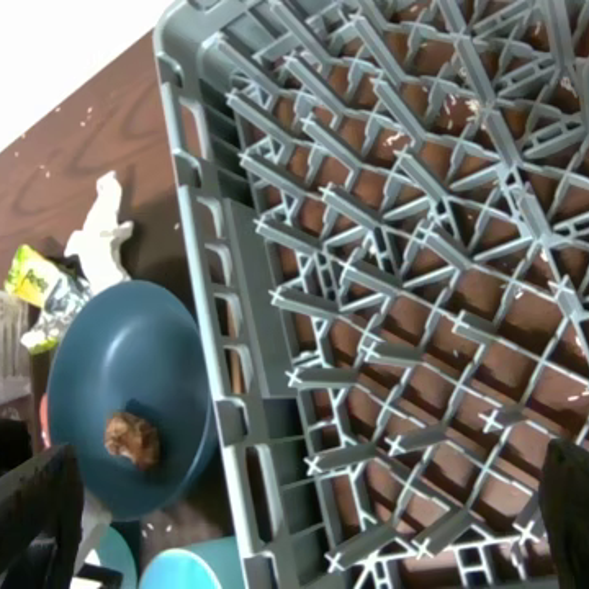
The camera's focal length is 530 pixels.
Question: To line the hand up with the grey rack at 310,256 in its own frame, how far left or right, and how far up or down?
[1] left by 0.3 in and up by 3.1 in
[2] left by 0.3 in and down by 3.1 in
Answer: [2] left by 0.3 in and down by 3.1 in

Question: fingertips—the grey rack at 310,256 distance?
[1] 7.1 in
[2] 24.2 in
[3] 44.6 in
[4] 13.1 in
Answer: [4] 13.1 in

